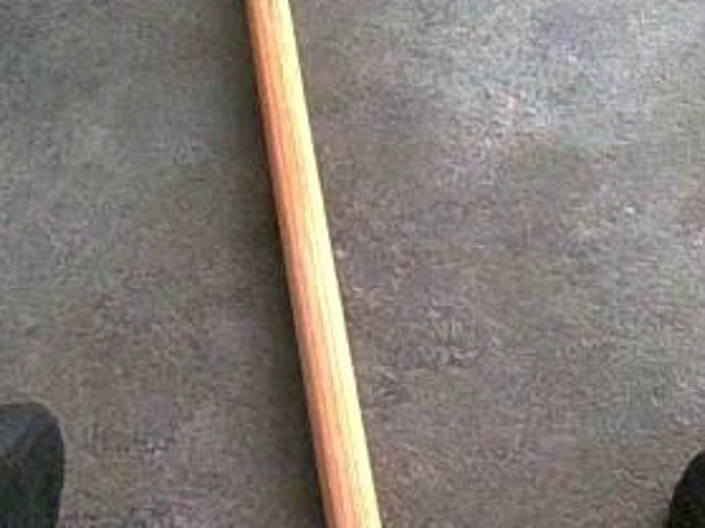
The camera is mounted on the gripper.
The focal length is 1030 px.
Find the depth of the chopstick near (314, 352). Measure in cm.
11.4 centimetres
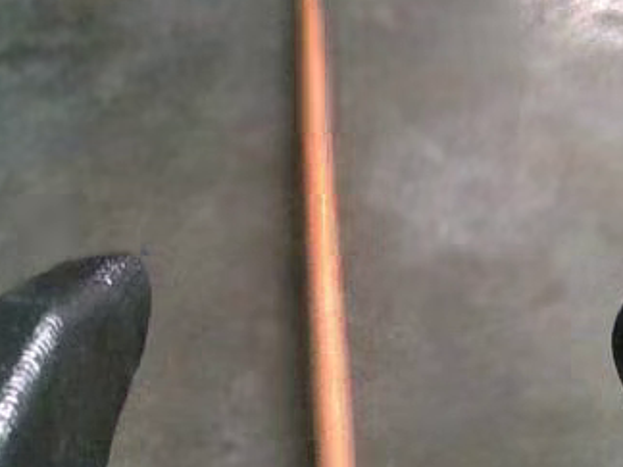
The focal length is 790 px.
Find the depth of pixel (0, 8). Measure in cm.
24.0 centimetres
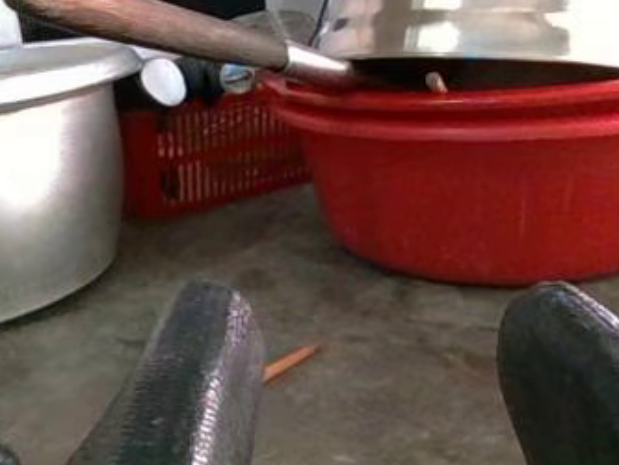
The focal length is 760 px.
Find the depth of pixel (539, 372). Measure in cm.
9.0 centimetres
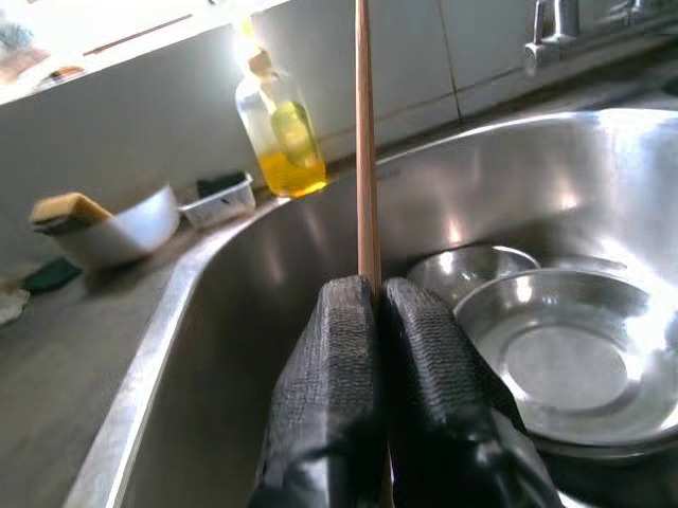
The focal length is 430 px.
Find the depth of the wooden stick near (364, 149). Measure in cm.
12.4 centimetres
